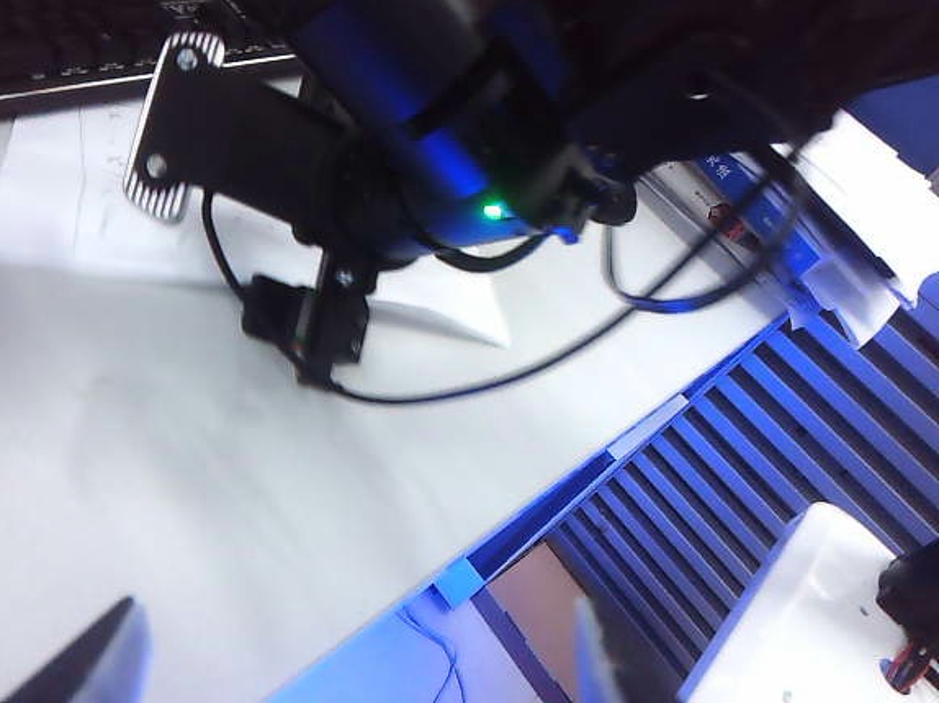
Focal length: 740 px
nearer to end effector the paper at (61,211) vs the keyboard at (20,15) = The paper
